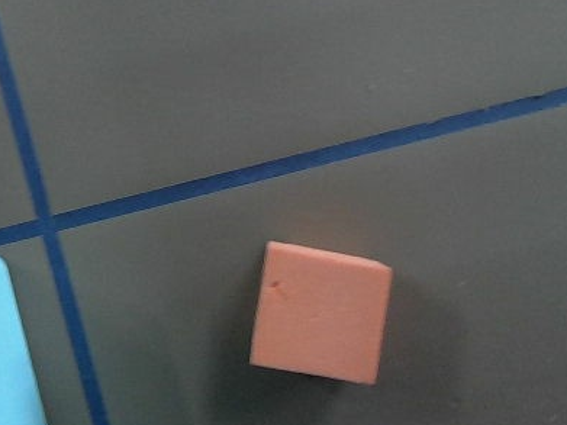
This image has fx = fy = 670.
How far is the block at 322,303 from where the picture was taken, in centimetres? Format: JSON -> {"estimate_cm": 33.2}
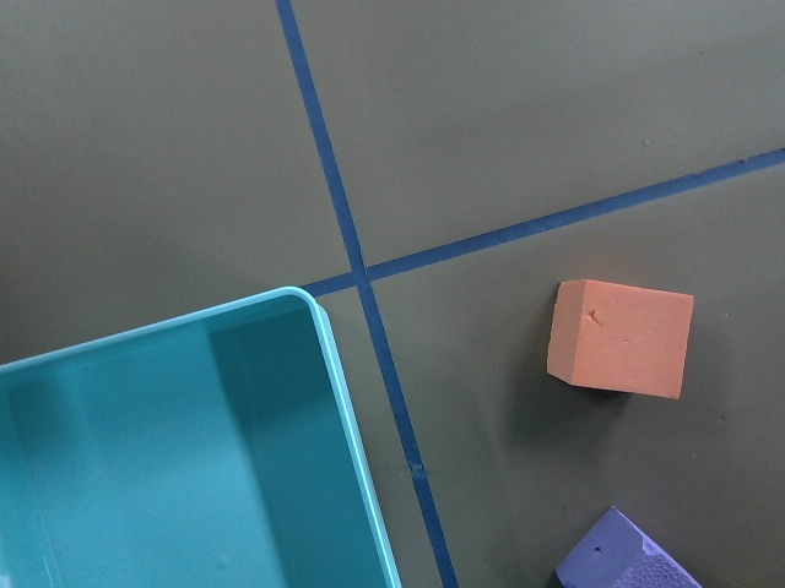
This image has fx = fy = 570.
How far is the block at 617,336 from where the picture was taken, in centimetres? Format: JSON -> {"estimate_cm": 32.5}
